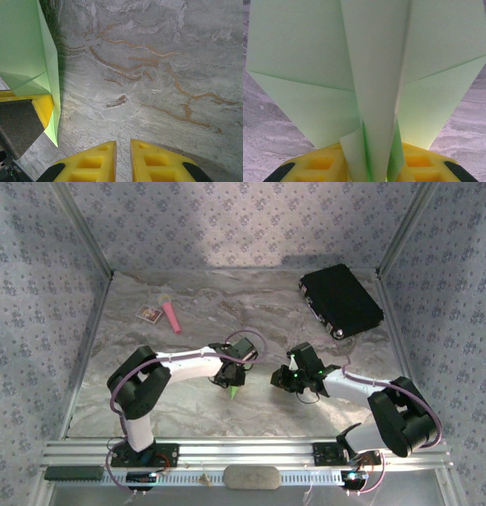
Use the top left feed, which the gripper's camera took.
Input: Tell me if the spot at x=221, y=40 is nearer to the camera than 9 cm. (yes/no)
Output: Yes
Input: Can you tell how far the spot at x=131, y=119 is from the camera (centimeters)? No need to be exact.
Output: The distance from the camera to the spot at x=131, y=119 is 11 cm.
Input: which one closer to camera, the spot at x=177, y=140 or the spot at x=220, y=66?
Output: Of the spot at x=177, y=140 and the spot at x=220, y=66, the shallower in depth is the spot at x=220, y=66.
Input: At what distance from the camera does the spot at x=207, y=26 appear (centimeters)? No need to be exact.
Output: The spot at x=207, y=26 lies at roughly 7 cm from the camera.
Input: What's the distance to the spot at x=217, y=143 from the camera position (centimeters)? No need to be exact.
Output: Looking through the camera, the spot at x=217, y=143 is about 8 cm away.
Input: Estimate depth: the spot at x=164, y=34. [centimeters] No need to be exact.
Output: The distance from the camera to the spot at x=164, y=34 is 8 cm.
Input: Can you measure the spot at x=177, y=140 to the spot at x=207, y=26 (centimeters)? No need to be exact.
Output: The vector from the spot at x=177, y=140 to the spot at x=207, y=26 has a length of 6 cm.
